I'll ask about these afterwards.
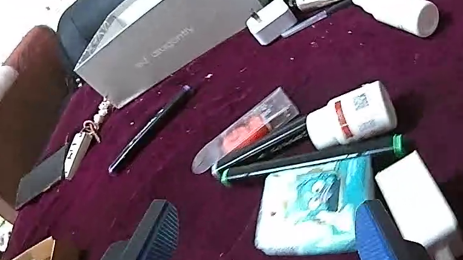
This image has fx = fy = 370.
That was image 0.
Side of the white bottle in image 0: right.
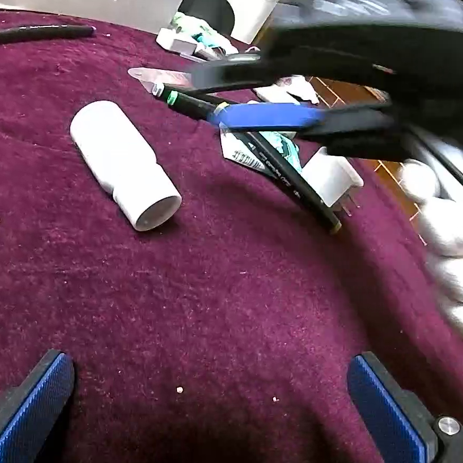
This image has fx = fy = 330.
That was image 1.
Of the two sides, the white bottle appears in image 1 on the left.
